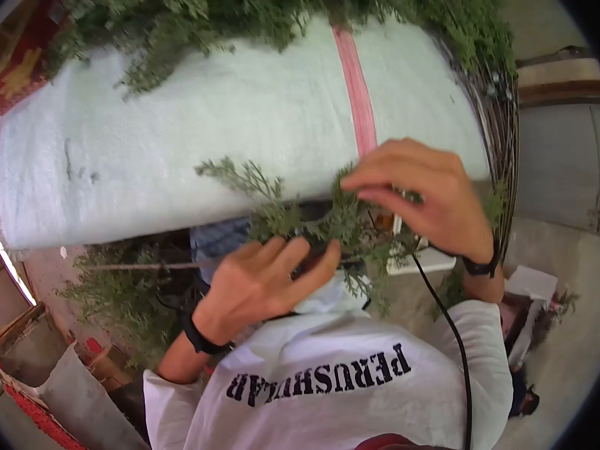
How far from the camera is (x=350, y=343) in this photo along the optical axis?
285 mm

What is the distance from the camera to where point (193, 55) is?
0.185 metres

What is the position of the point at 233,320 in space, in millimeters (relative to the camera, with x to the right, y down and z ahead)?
(-69, 102, 223)

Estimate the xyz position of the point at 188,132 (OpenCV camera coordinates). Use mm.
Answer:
(-113, -96, 204)

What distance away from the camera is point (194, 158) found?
0.688 ft

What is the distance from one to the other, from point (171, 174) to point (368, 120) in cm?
23.1

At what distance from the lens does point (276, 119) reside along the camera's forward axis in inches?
8.88

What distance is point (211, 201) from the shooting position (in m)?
0.231

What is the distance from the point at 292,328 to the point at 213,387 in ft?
0.493

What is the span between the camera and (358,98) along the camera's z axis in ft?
0.796

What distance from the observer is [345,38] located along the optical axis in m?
0.227

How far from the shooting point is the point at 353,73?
23.7 centimetres

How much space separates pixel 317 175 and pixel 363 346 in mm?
230

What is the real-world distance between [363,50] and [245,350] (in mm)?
446

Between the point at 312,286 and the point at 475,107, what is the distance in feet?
1.397

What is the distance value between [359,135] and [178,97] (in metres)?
0.210

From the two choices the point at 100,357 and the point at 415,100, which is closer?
the point at 415,100

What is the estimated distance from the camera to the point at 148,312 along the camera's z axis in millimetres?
571

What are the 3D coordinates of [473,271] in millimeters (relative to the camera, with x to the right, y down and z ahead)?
(199, 53, 205)
